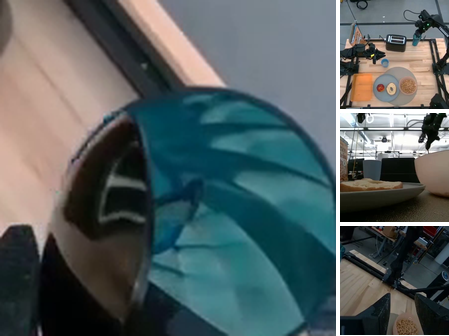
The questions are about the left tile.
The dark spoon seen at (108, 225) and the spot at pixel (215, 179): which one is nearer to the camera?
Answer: The dark spoon seen at (108, 225)
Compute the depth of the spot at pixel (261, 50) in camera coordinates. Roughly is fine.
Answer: 1216 mm
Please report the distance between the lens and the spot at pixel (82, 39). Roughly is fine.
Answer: 369 mm
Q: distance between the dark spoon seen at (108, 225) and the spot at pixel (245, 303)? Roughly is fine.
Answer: 173 mm
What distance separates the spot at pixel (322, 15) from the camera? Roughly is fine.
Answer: 1239 mm
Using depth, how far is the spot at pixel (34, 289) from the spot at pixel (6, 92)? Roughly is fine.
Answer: 300 mm
